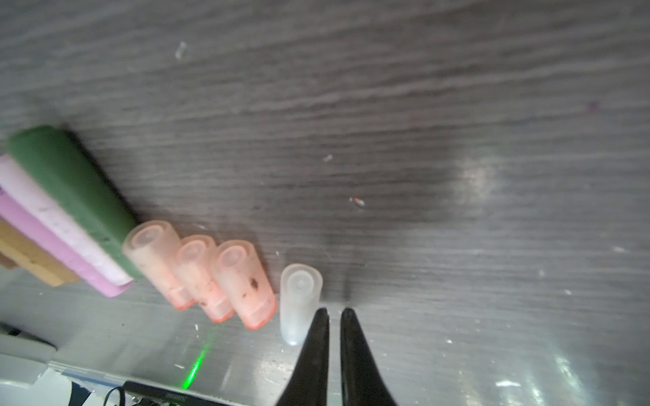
In the tool frame, the up-or-down offset from the tool line to the translucent peach pen cap located at (x=235, y=267) is 3.1 cm up.
The arm's lateral step to align the jaws with the translucent peach pen cap located at (x=235, y=267) is 3.3 cm left.
